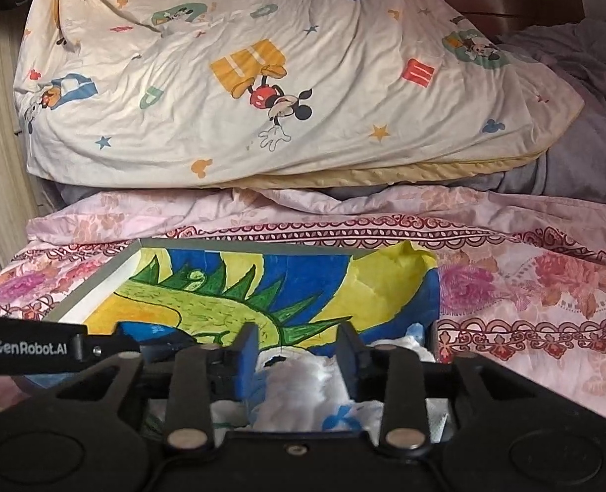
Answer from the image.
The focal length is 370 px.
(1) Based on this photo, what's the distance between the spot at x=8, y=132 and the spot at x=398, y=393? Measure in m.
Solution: 1.254 m
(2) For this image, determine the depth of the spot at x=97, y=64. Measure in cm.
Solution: 53.6 cm
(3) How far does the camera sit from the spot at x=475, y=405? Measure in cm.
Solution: 6.5 cm
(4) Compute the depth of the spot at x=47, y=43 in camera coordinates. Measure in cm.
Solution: 54.8 cm
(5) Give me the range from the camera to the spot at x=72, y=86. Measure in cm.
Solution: 49.2 cm
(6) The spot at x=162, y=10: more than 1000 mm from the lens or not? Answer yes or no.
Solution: no
